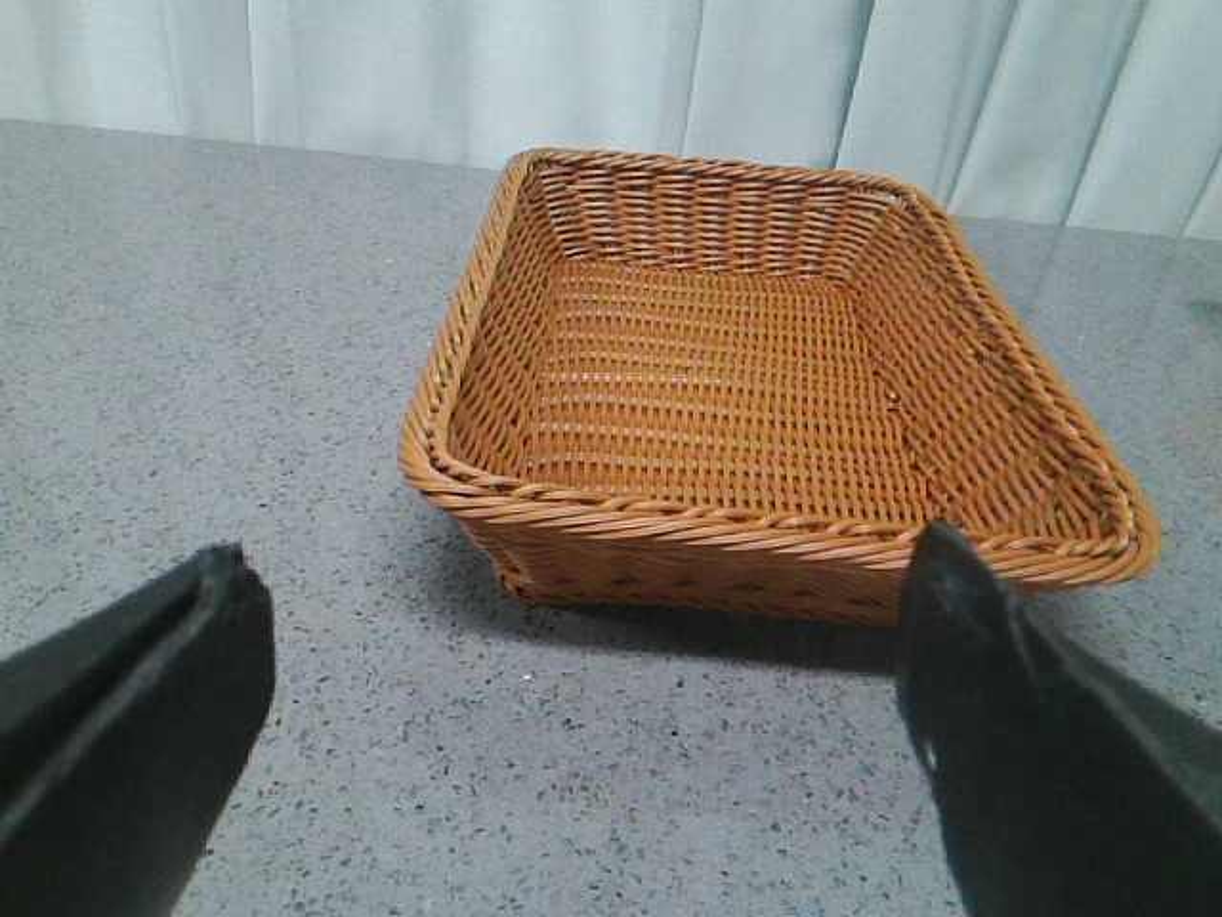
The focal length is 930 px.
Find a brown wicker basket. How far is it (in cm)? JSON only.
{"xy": [711, 381], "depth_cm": 45.1}
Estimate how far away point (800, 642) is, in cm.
32.6
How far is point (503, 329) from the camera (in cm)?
40.8
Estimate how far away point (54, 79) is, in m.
0.671
